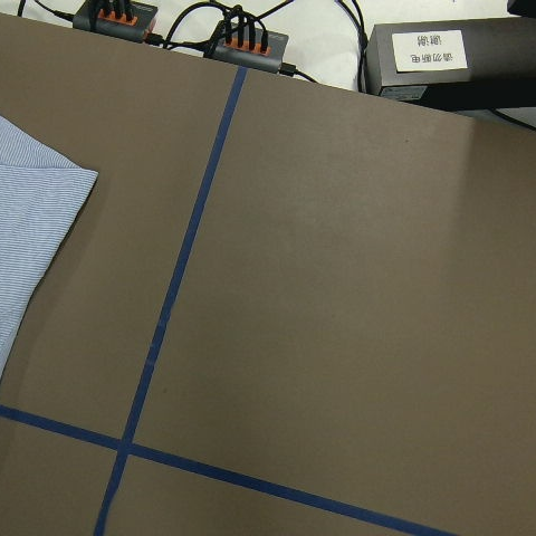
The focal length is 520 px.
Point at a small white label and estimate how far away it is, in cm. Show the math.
Pixel: (419, 50)
Endpoints: (394, 53), (463, 49)
Apparent size = √((463 - 394)² + (53 - 49)²) = 69 px
Physical size ≈ 7.9 cm
Depth = focal length × physical size / apparent size = 520 × 7.9 / 69 = 59.5 cm
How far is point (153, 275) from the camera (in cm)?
50.4
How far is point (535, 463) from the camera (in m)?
0.461
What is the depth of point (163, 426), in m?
0.473
